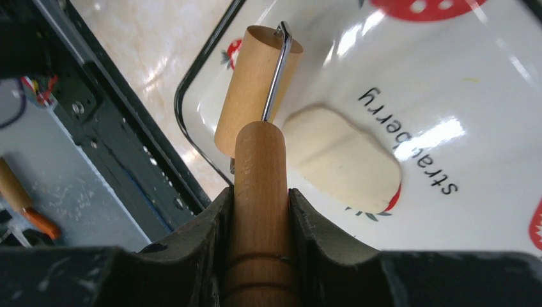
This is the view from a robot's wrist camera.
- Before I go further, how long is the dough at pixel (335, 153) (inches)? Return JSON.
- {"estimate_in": 4.5}
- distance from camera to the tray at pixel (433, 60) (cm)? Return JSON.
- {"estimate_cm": 19.1}
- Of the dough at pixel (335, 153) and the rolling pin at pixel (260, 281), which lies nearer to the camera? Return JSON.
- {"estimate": "rolling pin"}
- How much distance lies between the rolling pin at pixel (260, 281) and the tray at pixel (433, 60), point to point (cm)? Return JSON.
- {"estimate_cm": 18.7}
